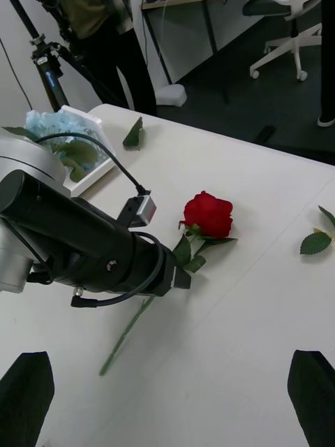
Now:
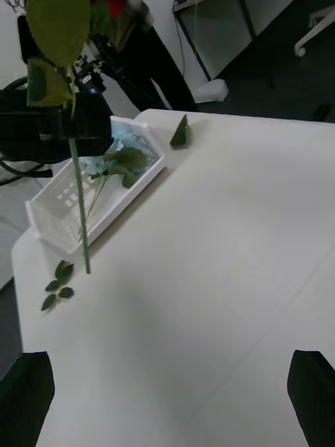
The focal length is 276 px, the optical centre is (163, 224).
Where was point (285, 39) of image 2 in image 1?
[242, 59]
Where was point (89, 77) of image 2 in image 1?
[45, 59]
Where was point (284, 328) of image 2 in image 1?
[207, 329]
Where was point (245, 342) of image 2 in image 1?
[172, 341]
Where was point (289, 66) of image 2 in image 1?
[243, 85]
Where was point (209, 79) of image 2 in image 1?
[170, 83]
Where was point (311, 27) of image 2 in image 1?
[265, 53]
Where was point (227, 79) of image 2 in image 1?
[186, 87]
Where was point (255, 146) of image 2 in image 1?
[201, 158]
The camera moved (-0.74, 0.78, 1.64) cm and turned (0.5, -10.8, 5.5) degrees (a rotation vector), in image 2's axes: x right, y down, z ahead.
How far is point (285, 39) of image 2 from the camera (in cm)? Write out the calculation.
Same point in image 1: (242, 59)
Lens distortion: small
Without the rotation = (242, 59) rotated by (-0.5, 10.8, -5.5) degrees = (284, 41)
Disparity in y = 41 - 39 = 2 px, too small to triangulate
Depth ≈ 228.3 cm
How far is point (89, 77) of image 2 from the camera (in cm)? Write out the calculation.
Same point in image 1: (45, 59)
Lens distortion: small
Without the rotation = (45, 59) rotated by (-0.5, 10.8, -5.5) degrees = (89, 81)
Disparity in y = 81 - 77 = 4 px, too small to triangulate
Depth ≈ 118.1 cm
